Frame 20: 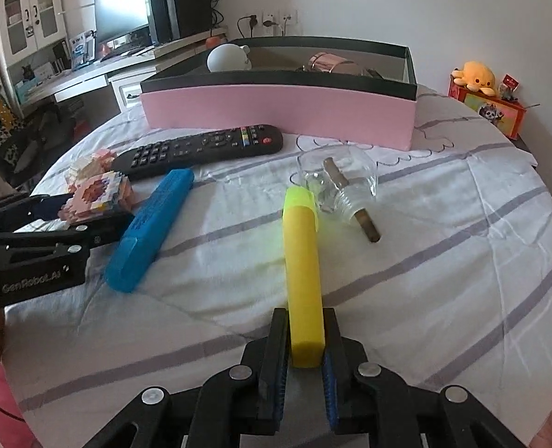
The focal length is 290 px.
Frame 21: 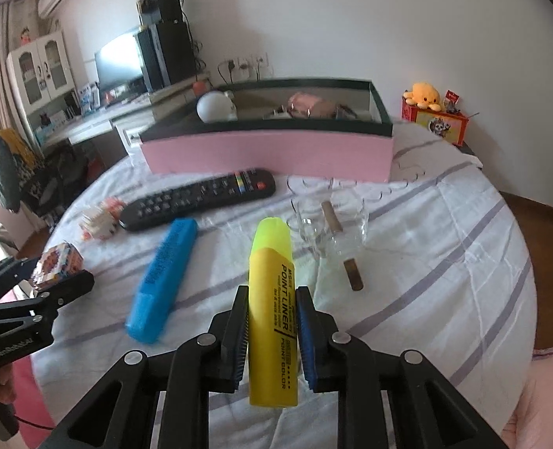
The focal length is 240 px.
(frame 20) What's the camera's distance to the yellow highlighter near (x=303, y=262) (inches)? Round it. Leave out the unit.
4

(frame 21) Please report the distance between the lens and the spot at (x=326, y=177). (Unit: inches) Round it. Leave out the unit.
9

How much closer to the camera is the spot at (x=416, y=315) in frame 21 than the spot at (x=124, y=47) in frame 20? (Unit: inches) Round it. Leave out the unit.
45

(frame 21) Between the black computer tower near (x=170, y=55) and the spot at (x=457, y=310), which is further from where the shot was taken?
black computer tower near (x=170, y=55)

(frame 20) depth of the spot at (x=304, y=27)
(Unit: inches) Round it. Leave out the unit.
43

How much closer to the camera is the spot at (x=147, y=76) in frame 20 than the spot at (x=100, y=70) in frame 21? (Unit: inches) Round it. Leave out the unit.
6

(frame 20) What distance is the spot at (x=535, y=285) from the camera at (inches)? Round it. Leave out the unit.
4

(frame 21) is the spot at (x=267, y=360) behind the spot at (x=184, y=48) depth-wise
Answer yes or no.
No

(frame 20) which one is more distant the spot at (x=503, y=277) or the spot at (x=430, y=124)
spot at (x=430, y=124)

